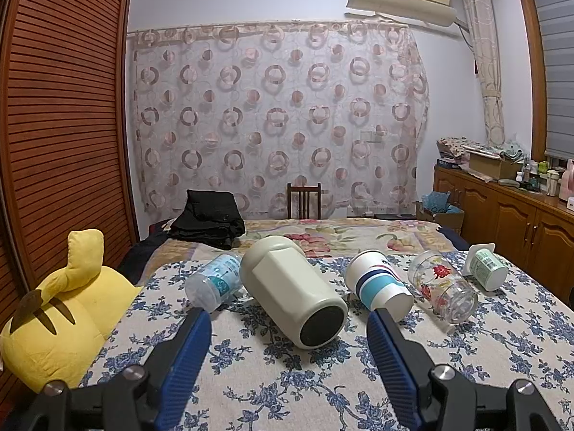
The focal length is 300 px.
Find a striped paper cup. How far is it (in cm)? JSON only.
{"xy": [377, 285], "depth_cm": 33.8}
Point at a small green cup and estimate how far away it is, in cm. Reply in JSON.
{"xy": [488, 267], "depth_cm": 38.2}
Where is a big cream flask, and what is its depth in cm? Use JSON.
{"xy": [293, 298], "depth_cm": 29.2}
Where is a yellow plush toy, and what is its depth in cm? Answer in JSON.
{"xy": [66, 317], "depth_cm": 46.6}
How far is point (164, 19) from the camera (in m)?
1.664
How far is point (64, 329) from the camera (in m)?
0.440
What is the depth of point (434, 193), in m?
1.986
